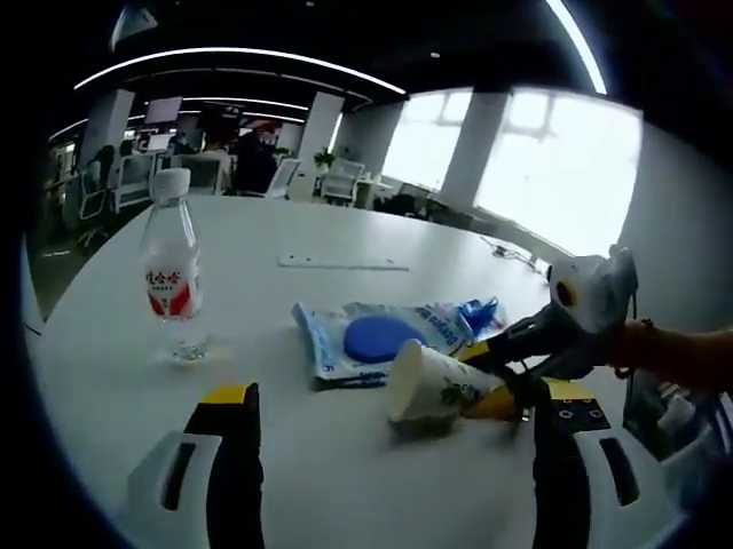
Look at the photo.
Operator: Say the depth of the table near (343,480). Answer in inches. No need to be exact.
Robot: The distance between the lens and the table near (343,480) is 5 inches.
Operator: Could you estimate how far pixel (310,108) is from the camera, in inches? No need to be exact.
Robot: From the viewpoint of this photo, pixel (310,108) is 170 inches away.
Operator: Which sits further from the lens, the cup near (430,386) or the packet near (372,337)?
Robot: Of the two, the packet near (372,337) and the cup near (430,386), the farther is the packet.
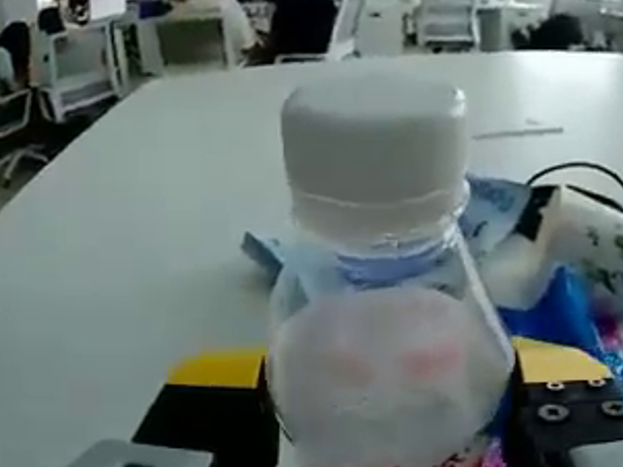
Operator: Say the depth of pixel (557,358). Answer in inches. No need to be exact.
Robot: The distance between the lens and pixel (557,358) is 3 inches.
Operator: Could you estimate how far the bottle near (388,364) is from the camera, in inches? No need to be exact.
Robot: From the viewpoint of this photo, the bottle near (388,364) is 3 inches away.
Operator: Which sits further from the lens, pixel (208,228) or pixel (359,170)?
Robot: Of the two, pixel (359,170) and pixel (208,228), the farther is pixel (208,228).
